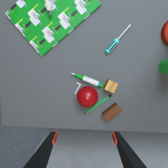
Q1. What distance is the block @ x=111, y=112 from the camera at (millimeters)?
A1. 377 millimeters

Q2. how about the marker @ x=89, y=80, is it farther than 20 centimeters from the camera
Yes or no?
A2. yes

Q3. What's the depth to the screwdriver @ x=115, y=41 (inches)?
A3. 13.8 inches

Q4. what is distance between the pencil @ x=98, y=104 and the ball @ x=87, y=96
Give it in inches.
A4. 3.2 inches

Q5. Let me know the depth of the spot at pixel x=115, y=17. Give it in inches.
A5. 14.1 inches

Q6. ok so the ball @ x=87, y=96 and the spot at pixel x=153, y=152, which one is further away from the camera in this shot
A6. the spot at pixel x=153, y=152

